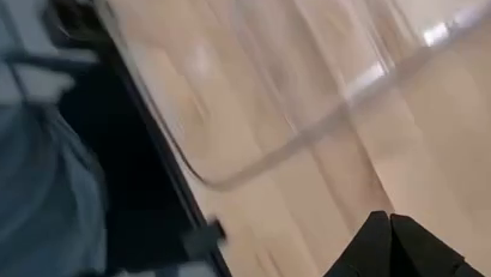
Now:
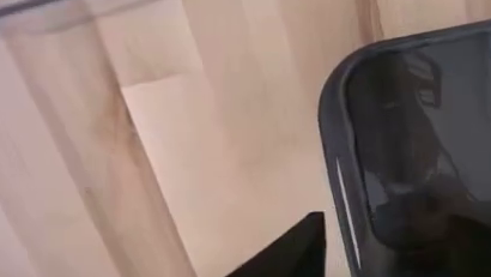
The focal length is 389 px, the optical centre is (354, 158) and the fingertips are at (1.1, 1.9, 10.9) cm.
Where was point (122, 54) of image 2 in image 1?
[372, 144]
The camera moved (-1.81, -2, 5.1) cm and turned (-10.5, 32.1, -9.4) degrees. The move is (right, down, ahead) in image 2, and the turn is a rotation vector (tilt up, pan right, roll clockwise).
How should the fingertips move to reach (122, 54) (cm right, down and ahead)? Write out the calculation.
In image 1: (372, 144)
Lens distortion: small, but the shift is too small to rely on once the turn is undone
Depth by eye ≈ 19.3 cm
Right of the camera = (x - centre x) * depth / focal length = (122 - 354) * 19.3 / 389 = -11.5 cm
Down from the camera = (y - centre y) * depth / focal length = (54 - 158) * 19.3 / 389 = -5.2 cm
Offset = (right, down, depth) - fingertips = (-11.5, -5.2, 19.3) - (1.1, 1.9, 10.9) = (-12.6, -7.1, 8.4) cm
Between the fingers? no
